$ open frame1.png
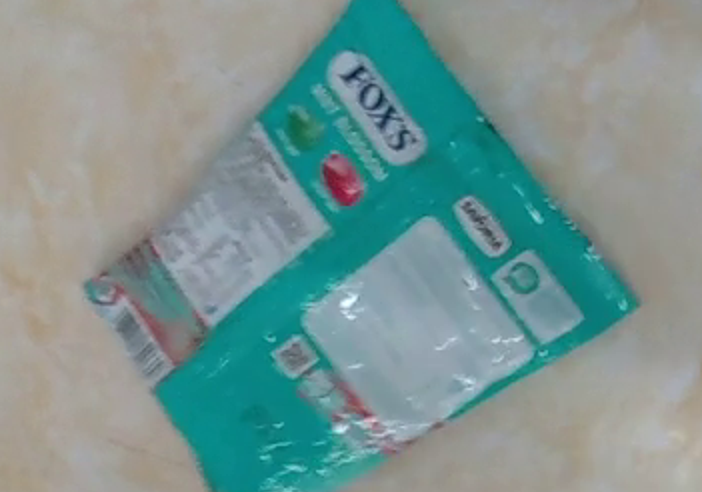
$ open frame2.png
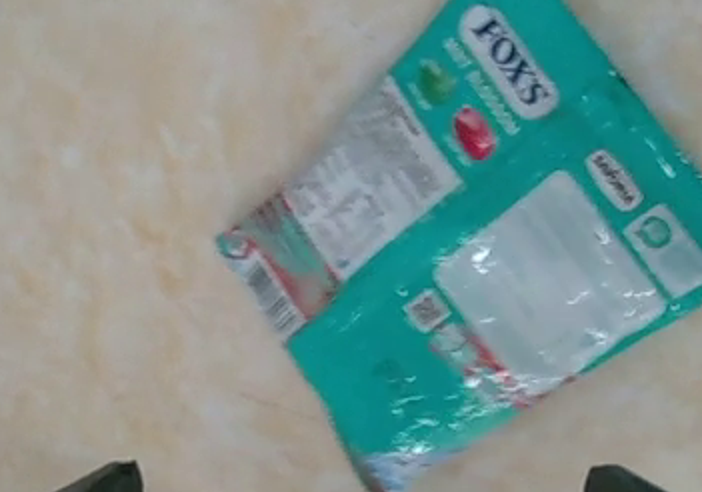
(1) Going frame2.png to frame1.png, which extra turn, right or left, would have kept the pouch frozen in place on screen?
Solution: left
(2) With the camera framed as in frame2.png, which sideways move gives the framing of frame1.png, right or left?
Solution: right
